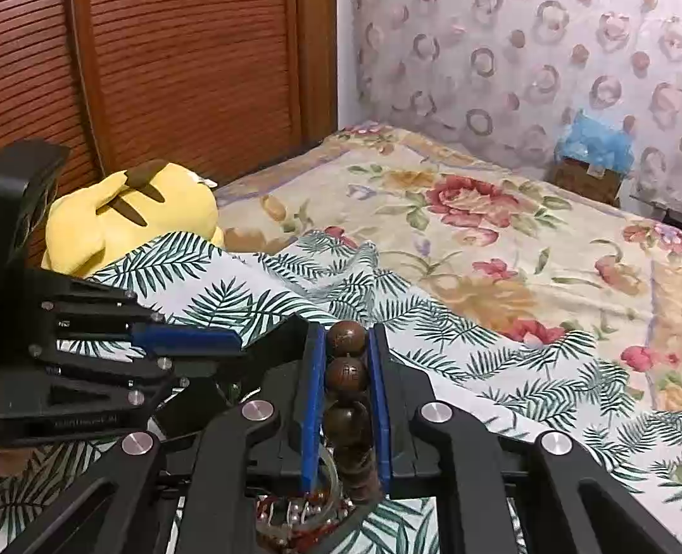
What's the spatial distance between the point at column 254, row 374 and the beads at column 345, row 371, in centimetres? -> 17.4 centimetres
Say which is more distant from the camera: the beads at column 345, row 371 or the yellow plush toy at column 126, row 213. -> the yellow plush toy
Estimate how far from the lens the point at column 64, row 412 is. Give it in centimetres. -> 11.2 centimetres
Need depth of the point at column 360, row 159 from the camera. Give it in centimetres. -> 121.1 centimetres
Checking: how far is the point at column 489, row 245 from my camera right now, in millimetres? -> 907 millimetres
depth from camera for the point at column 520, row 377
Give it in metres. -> 0.555 metres
